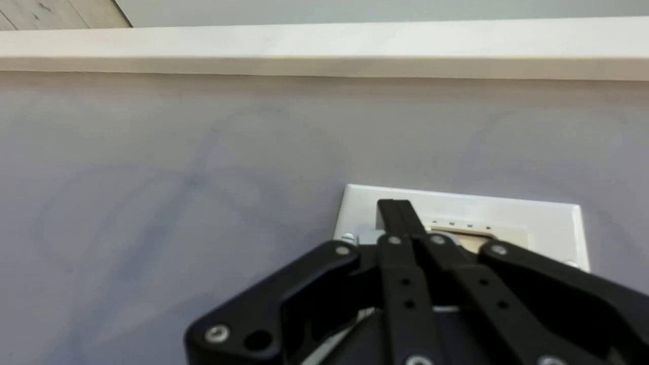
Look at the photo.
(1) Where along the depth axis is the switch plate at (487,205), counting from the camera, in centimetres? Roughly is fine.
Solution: 18 cm
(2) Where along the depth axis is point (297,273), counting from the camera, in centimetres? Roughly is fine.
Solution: 11 cm
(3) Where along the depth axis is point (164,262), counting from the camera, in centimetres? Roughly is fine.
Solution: 19 cm
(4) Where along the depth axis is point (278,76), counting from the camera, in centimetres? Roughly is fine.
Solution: 26 cm
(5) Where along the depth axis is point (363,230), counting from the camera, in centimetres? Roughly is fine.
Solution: 18 cm
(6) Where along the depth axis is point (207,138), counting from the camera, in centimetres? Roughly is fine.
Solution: 24 cm
